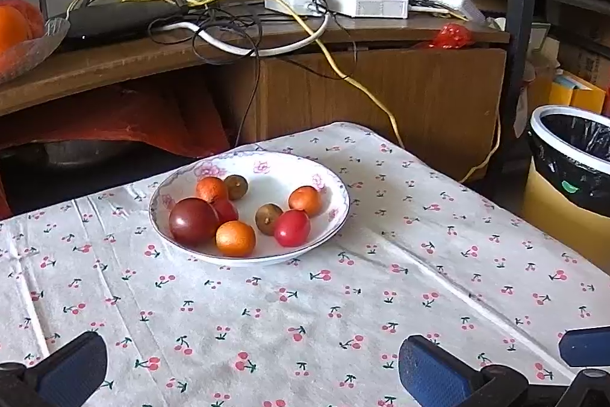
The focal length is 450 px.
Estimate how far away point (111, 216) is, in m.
0.437
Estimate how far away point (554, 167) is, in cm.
57.5
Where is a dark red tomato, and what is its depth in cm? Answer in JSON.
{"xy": [194, 221], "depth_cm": 37.0}
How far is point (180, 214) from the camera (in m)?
0.371
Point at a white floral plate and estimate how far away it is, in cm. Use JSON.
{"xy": [274, 175], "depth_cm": 47.2}
